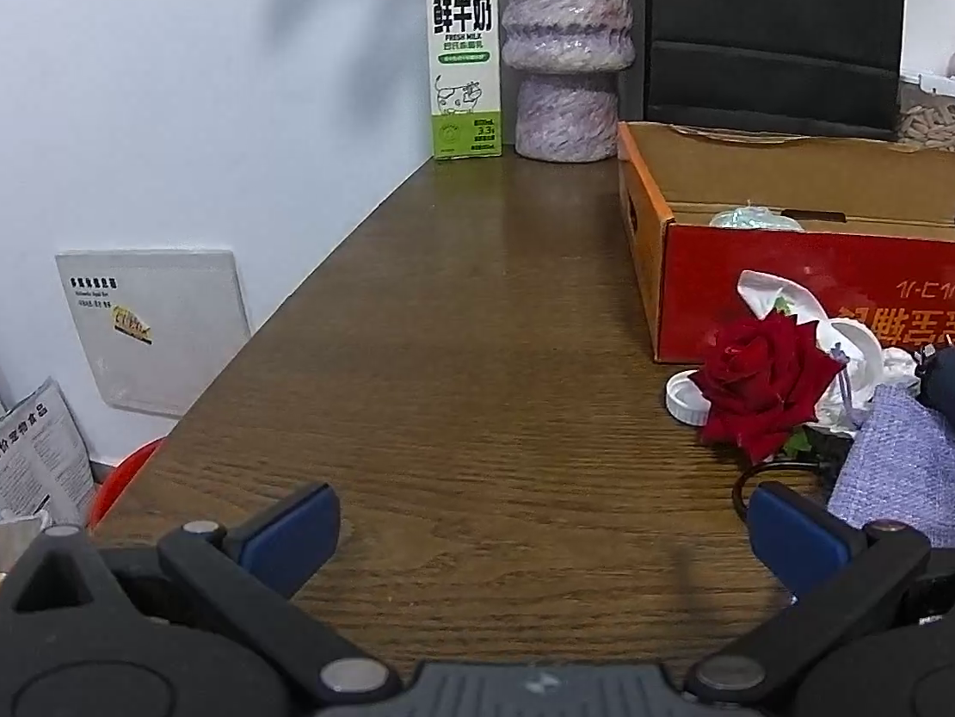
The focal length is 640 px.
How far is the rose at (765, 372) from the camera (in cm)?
25.1
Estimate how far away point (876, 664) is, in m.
0.056
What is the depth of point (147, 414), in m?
1.081
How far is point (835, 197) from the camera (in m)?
0.493
